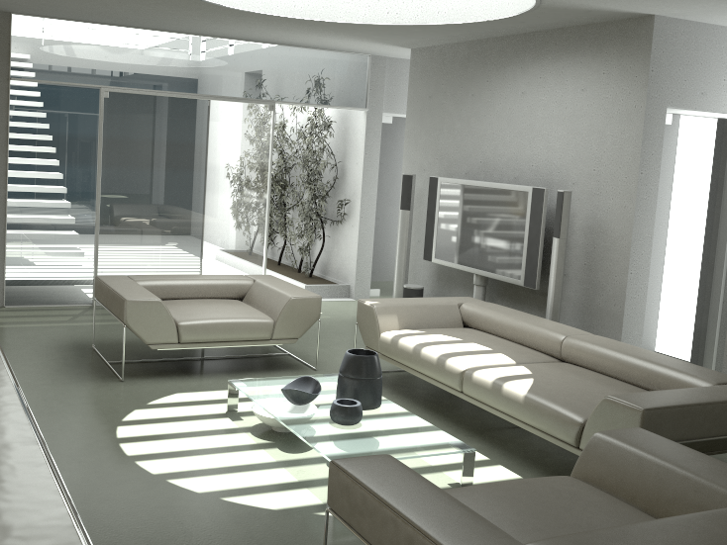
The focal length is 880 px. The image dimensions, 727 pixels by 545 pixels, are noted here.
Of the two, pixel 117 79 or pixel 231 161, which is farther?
pixel 231 161

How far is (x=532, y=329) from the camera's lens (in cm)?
592

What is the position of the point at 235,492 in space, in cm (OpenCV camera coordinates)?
(-62, 105, 421)

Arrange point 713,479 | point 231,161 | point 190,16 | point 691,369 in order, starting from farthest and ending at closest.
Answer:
point 231,161
point 190,16
point 691,369
point 713,479

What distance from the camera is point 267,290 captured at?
266 inches

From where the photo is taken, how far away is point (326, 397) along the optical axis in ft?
17.1

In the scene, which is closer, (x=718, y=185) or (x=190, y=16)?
(x=718, y=185)

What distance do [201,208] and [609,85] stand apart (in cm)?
421

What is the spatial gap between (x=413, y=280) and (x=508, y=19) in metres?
2.99

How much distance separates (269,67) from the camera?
894 cm

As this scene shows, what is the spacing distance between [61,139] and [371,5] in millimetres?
3196

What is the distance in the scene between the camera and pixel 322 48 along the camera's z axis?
9169 mm

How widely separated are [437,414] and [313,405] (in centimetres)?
104

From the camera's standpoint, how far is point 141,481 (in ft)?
13.9

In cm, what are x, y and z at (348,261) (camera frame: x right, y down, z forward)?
(-18, -12, 995)

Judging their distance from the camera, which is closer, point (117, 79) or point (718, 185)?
point (718, 185)

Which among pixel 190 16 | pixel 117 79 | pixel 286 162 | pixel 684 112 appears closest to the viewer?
pixel 684 112

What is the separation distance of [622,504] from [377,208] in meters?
6.91

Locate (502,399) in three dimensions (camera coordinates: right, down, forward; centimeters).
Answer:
(77, 70, 497)

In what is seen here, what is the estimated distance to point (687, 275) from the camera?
267 inches

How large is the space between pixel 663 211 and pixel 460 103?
2.24 meters

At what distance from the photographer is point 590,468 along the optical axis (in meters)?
3.62

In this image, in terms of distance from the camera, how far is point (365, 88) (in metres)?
9.49
